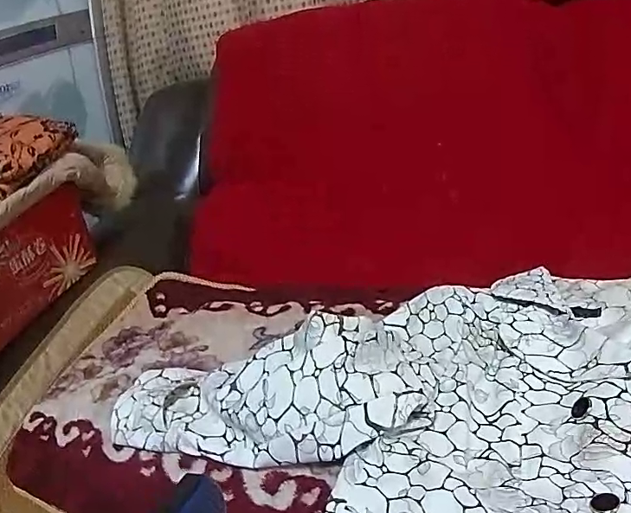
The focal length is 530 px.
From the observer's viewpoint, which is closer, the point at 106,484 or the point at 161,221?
the point at 106,484

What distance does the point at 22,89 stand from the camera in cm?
109.0

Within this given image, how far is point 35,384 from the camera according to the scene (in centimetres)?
72.0

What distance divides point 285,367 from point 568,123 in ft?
1.849

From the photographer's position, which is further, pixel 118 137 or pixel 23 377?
pixel 118 137

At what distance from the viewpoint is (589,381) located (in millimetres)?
465

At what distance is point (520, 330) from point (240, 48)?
80.5cm

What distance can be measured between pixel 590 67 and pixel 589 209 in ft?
0.790

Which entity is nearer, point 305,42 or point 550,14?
point 550,14

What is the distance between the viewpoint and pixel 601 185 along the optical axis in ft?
2.254

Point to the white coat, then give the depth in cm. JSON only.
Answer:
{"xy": [538, 509], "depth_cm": 34.2}

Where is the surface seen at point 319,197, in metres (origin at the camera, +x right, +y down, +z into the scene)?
(0.005, -0.098, 0.887)

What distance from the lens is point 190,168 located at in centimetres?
112.0

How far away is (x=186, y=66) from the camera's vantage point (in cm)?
127.6

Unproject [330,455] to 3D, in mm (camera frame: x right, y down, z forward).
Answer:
(8, 173, 442)

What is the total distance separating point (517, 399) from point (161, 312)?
0.600 metres

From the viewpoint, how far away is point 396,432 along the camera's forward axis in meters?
0.452

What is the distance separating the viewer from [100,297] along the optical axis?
878mm

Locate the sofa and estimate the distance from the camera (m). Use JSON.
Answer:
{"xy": [564, 145], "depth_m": 0.721}
